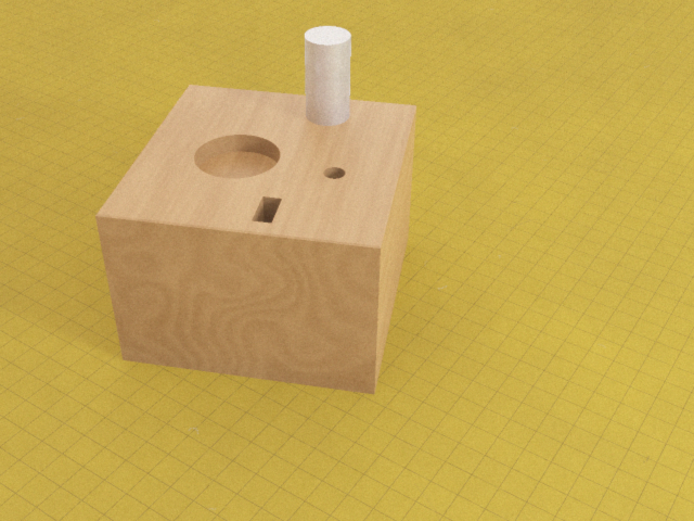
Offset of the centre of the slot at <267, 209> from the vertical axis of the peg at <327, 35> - 62 mm
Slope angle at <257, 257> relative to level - 90 degrees
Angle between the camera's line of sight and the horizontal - 37 degrees
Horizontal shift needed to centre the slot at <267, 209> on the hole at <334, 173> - 29 mm
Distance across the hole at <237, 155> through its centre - 28 mm
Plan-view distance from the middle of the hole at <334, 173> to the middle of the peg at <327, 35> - 39 mm
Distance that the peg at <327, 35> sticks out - 30 mm
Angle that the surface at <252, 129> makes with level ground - 1 degree
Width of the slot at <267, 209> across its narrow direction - 6 mm
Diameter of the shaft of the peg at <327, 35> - 15 mm
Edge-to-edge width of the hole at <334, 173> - 7 mm
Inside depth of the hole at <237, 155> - 7 mm
